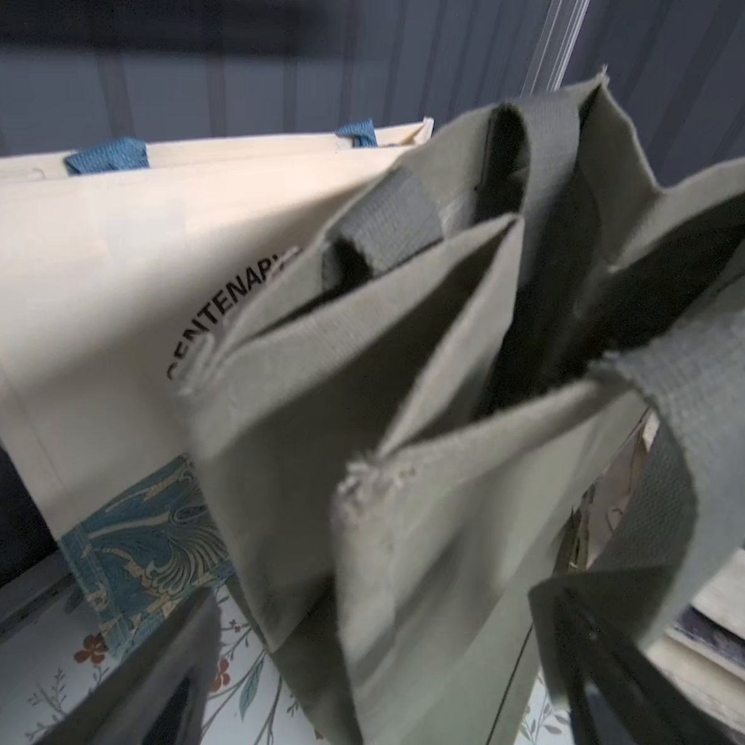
**Ignoring left-right and up-down, how far ahead of the fingers along the approach axis is the bag at pixel (71, 280)?**
approx. 10.8 centimeters

**right shift needed to reach the bag at pixel (71, 280)? Return a boolean.**
false

**My hand camera: how far up or down to the bag at pixel (71, 280) from my aim?**
4.1 centimeters up

